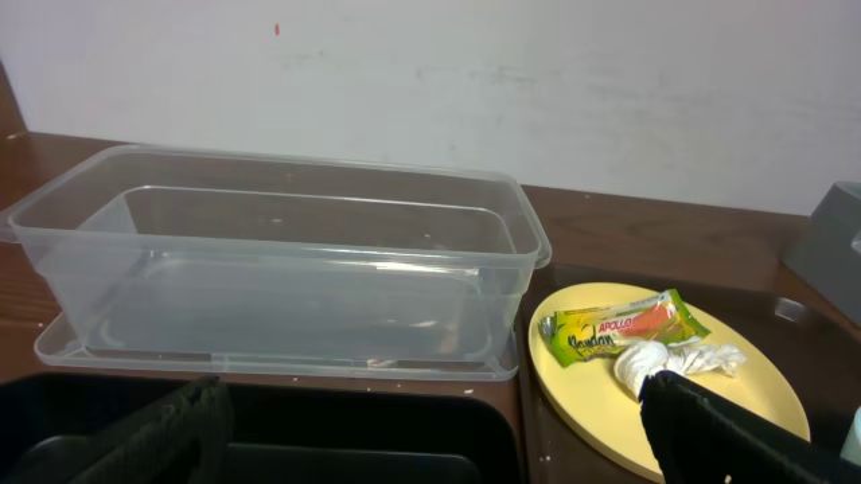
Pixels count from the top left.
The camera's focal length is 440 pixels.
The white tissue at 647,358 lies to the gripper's right.
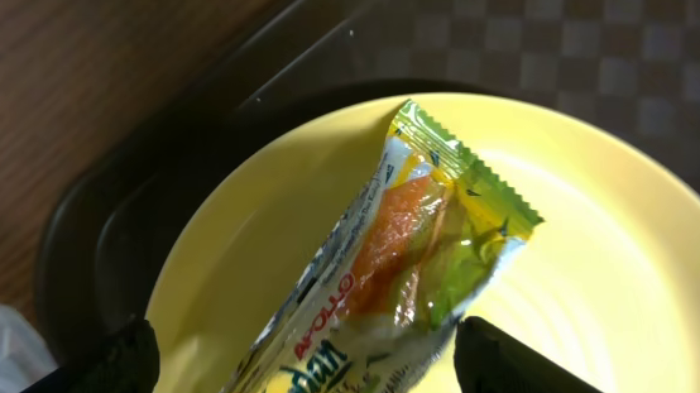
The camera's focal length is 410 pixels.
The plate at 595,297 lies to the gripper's right.
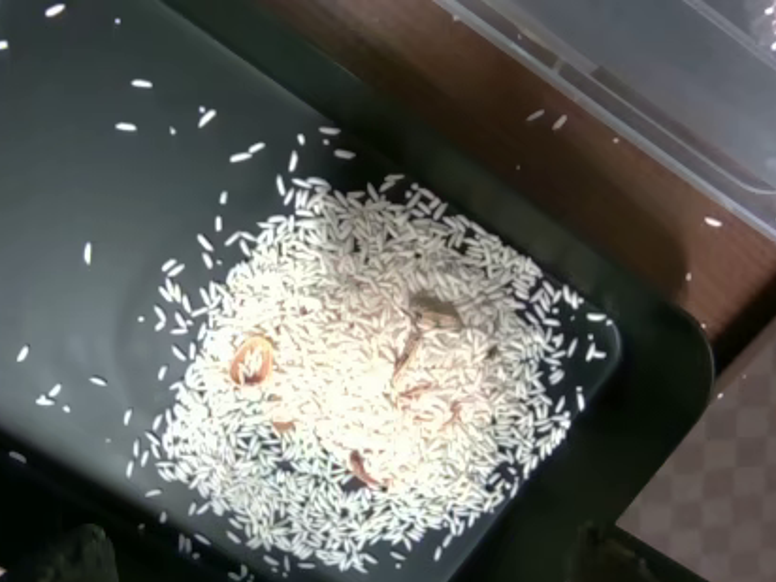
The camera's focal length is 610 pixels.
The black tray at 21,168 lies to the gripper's left.
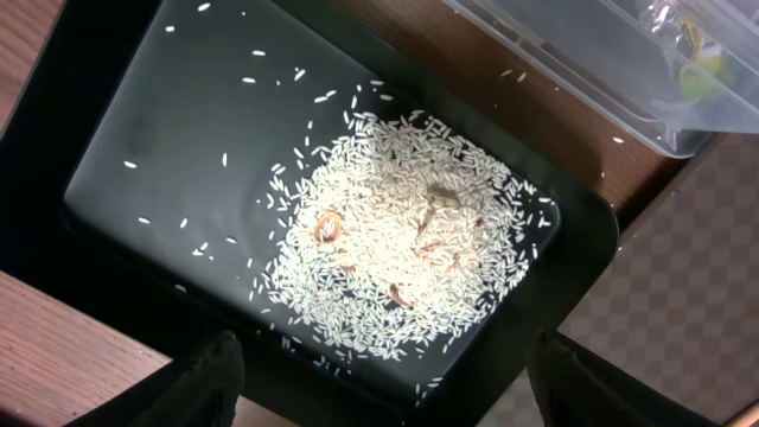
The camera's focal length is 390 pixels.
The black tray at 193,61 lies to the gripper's left.
